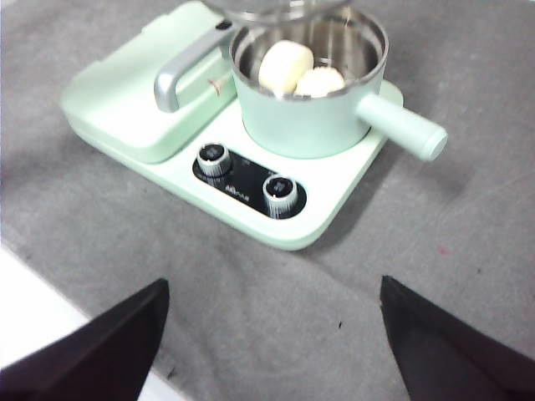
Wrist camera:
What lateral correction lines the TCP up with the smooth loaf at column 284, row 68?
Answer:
That's 0.010 meters to the right.
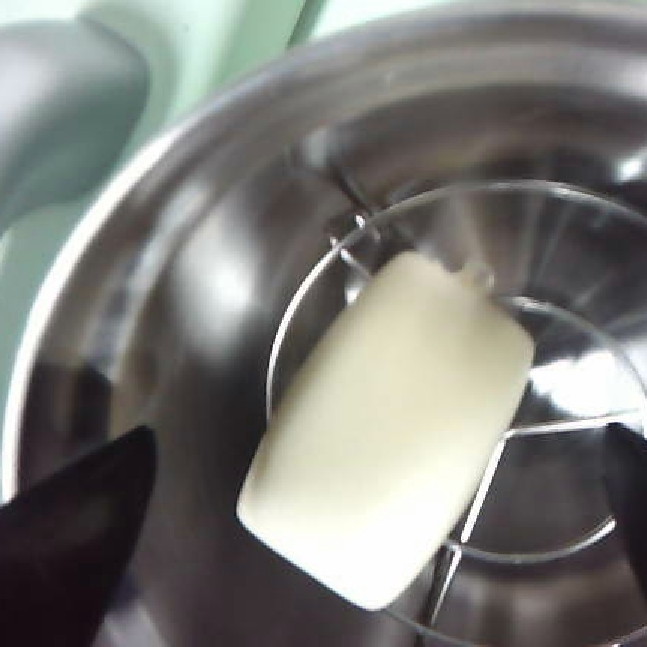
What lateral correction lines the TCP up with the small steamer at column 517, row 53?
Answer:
That's 0.020 meters to the right.
